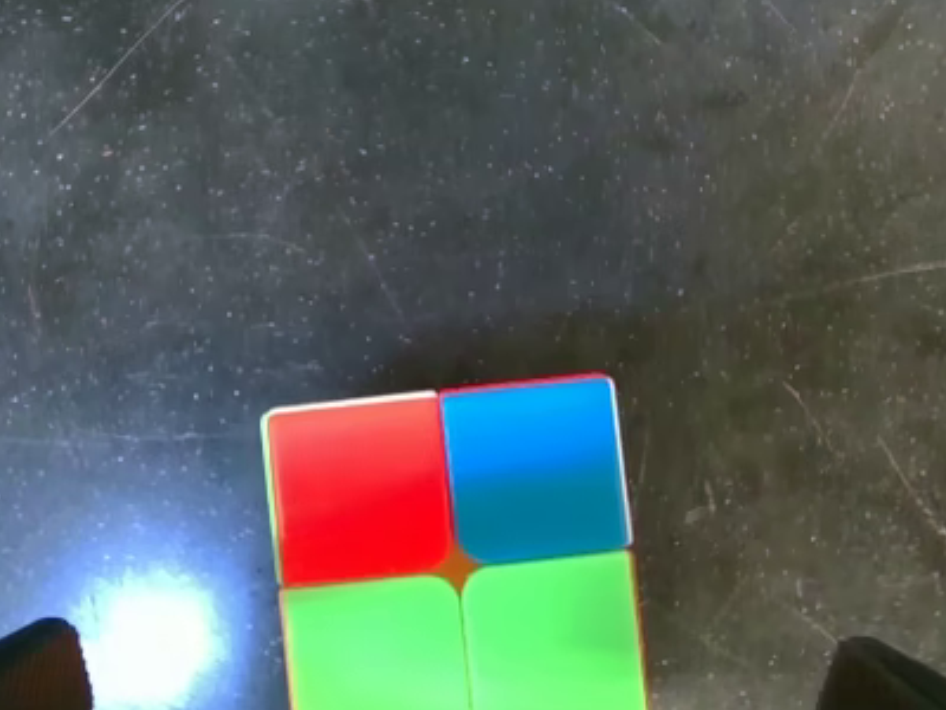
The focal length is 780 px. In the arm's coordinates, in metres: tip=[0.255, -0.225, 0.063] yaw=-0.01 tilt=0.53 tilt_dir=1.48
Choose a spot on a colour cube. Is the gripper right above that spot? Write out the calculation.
Colour cube: at (450, 519)
Where the gripper would land: (454, 624)
Gap right in the image ≈ 0.000 m
Gap up in the image ≈ 0.015 m
Image right, in the arm's axes = (cos(yaw), sin(yaw)) = (cos(-0.01), sin(-0.01)) = (1.000, -0.010)
Image up, in the arm's axes = (-sin(yaw), cos(yaw)) = (0.010, 1.000)
Move = gap right × image right + gap up × image up = 0.000 × (1.000, -0.010) + 0.015 × (0.010, 1.000) = (0.000, 0.015) m
Target = tip + move = (0.255, -0.225) + (0.000, 0.015) = (0.255, -0.210) m
Distance to move = √(0.000² + 0.015²) = 0.015 m
Lined up (within 0.02 m)? 0.015 < 0.02, so yes
